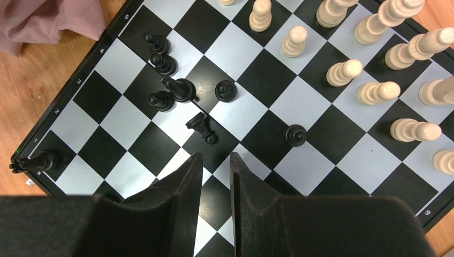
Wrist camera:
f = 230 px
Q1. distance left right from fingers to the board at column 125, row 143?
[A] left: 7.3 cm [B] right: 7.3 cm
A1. [A] left: 7.3 cm

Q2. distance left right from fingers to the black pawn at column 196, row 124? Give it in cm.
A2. left: 1.5 cm

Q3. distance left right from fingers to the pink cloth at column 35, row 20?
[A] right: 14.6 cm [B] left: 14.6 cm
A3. [B] left: 14.6 cm

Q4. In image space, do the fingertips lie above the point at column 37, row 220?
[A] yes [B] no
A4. [A] yes

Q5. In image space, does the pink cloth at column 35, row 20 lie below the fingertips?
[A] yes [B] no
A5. [B] no

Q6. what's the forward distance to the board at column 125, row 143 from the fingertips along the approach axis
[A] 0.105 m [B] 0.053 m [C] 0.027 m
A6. [C] 0.027 m

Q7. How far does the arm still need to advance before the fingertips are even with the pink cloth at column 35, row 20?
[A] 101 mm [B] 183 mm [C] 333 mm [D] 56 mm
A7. [A] 101 mm

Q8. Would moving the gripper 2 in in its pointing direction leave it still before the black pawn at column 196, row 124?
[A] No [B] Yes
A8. [A] No

